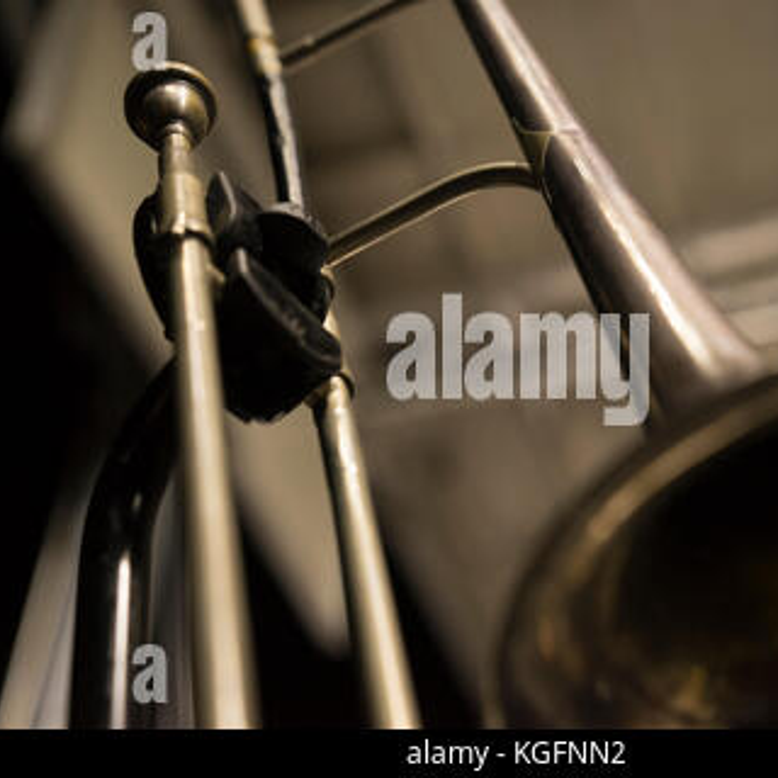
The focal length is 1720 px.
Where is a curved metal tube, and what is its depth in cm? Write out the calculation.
Location: (120, 562)
Edges: (96, 728), (168, 363)
Size in the image = sqrt((168 - 96)**2 + (728 - 363)**2) = 372 px
Actual size ~ 15.0 cm
Distance from the camera = focal length * actual size / size in the image = 1720 * 15.0 / 372 = 69.4 cm
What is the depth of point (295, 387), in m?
0.713
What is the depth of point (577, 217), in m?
0.795
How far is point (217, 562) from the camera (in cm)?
58.5
